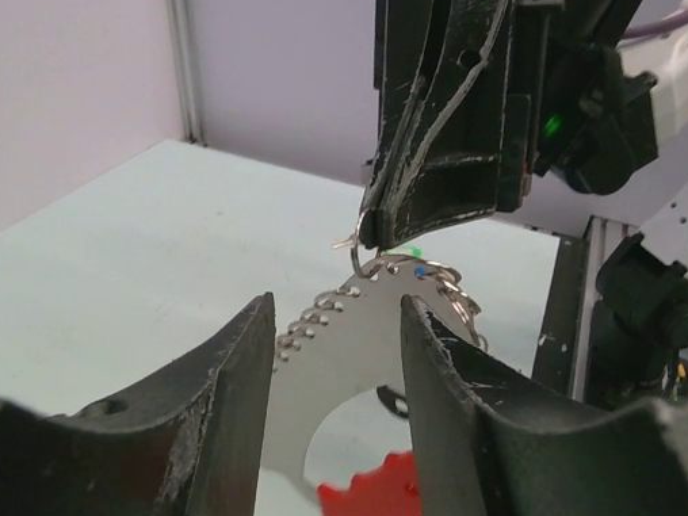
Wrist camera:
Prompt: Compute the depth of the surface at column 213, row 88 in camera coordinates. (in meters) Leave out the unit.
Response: 0.956

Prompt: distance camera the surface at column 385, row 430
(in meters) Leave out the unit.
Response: 0.490

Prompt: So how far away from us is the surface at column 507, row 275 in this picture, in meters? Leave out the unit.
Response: 0.684

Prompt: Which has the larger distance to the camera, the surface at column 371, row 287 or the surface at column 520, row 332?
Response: surface at column 520, row 332

